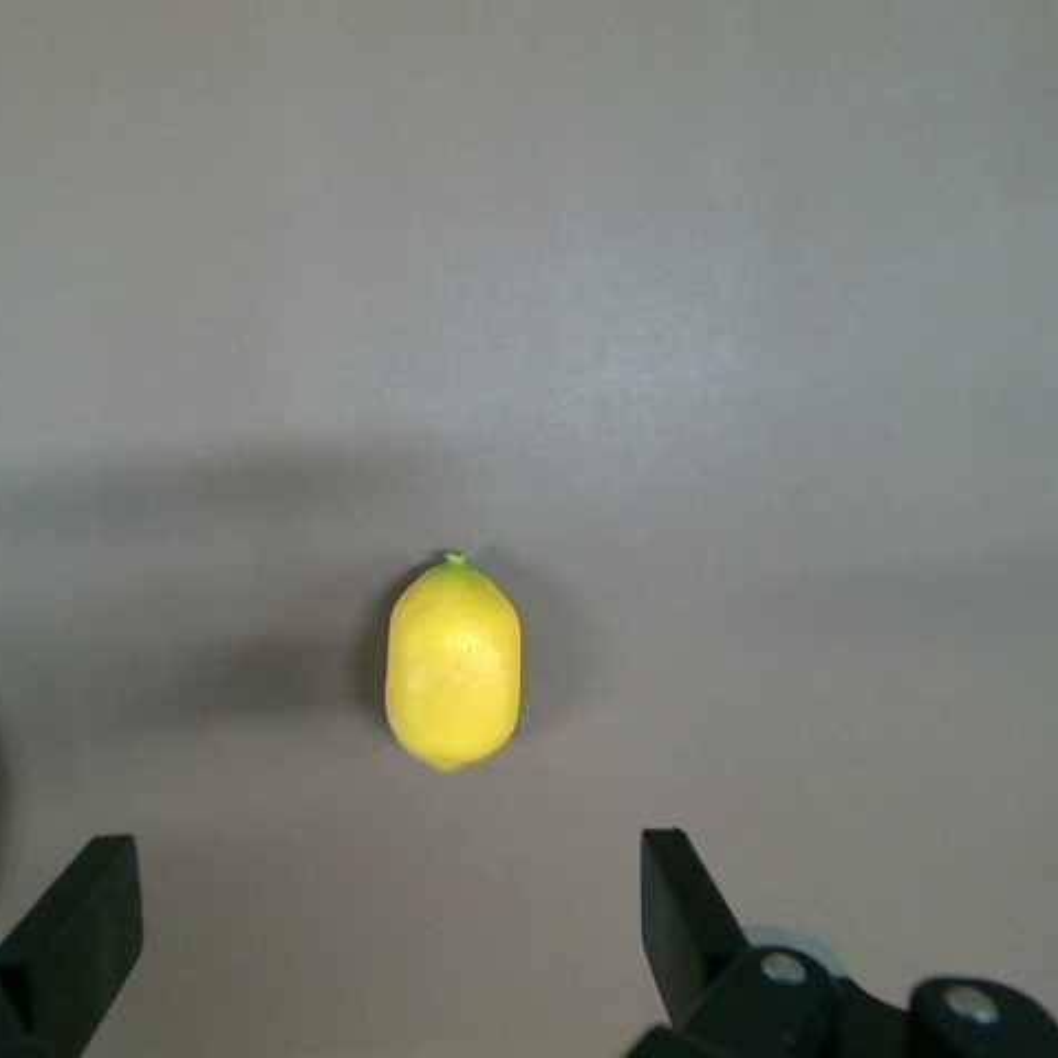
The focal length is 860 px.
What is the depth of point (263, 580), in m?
0.40
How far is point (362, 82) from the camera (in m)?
0.37
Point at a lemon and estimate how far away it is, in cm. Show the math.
Pixel: (455, 629)
Endpoints: (386, 662), (519, 662)
Apparent size = 519 - 386 = 133 px
Physical size ≈ 5.5 cm
Distance = focal length × physical size / apparent size = 860 × 5.5 / 133 = 35.6 cm
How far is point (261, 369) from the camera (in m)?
0.39
